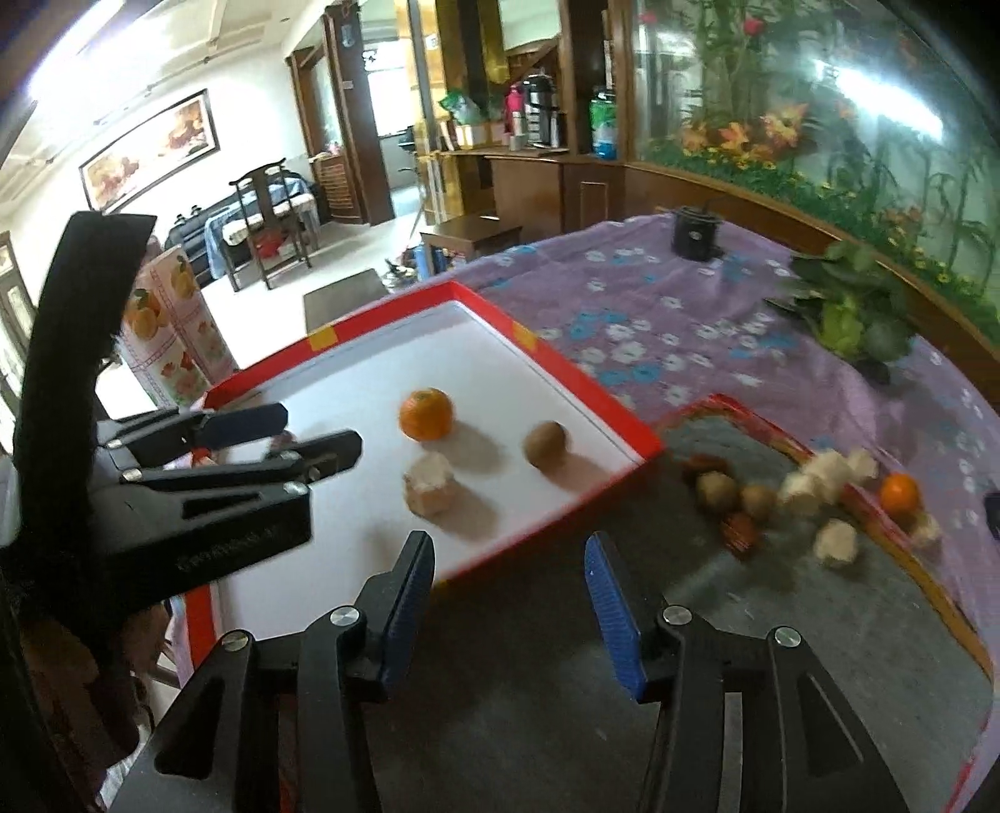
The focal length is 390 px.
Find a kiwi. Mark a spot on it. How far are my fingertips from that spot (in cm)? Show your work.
Where the fingertips would meet: at (507, 551), depth ≈ 12.9 cm
Kiwi: at (545, 443), depth ≈ 19.9 cm
Ahead = object depth - fingertip depth = 19.9 - 12.9 = 7.0 cm
Right of the fingertips ≈ 2.0 cm
Down from the fingertips ≈ -3.7 cm
Straight-line distance = sqrt(ahead^2 + right^2 + down^2) = sqrt(7.0^2 + 2.0^2 + (-3.7)^2) = 8.2 cm
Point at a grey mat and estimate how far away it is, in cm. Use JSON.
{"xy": [549, 688], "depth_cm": 13.7}
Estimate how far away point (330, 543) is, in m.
0.19
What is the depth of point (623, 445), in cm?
21.4
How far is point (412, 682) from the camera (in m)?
0.14
